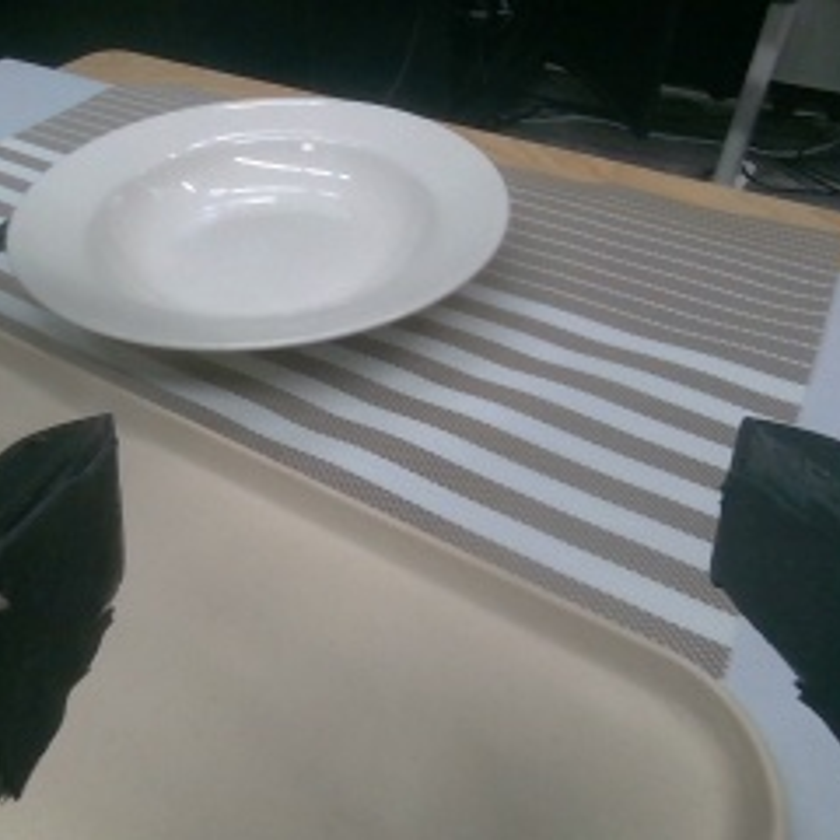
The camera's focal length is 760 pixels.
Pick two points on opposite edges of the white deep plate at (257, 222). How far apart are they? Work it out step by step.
Real size ≈ 20.7 cm
Opposite edges: (12, 224), (505, 224)
Size in the image = 505 - 12 = 493 px
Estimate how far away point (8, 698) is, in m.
0.068
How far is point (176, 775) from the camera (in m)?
0.189
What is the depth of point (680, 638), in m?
0.214
